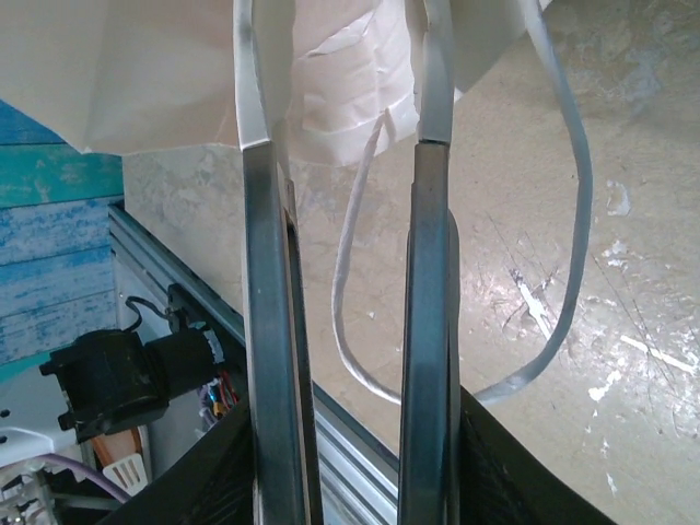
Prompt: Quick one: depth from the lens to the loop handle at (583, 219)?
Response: 7.2 inches

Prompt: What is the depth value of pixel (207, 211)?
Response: 16.4 inches

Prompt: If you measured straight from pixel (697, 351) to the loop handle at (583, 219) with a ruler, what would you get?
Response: 2.6 inches

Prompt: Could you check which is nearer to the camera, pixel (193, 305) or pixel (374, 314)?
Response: pixel (374, 314)

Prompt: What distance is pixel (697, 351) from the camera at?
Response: 6.4 inches

